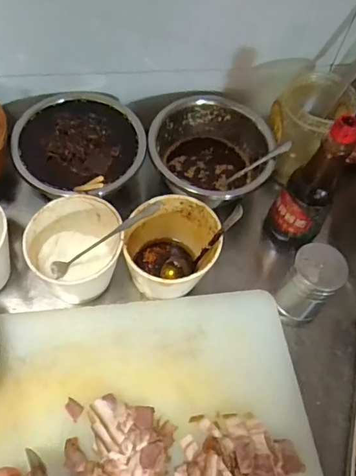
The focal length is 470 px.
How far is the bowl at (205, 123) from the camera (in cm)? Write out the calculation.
Edge pixels: (147, 146), (275, 146)
Actual span ~ 18.1 cm
Apparent span = 275 - 147 = 128 px
Distance = focal length * actual span / apparent span = 470 * 18.1 / 128 = 66.5 cm
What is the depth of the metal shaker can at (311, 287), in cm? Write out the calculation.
Edge pixels: (331, 246), (293, 320)
Actual span ~ 10.2 cm
Apparent span = sqrt((331 - 293)**2 + (320 - 246)**2) = 83 px
Distance = focal length * actual span / apparent span = 470 * 10.2 / 83 = 57.8 cm
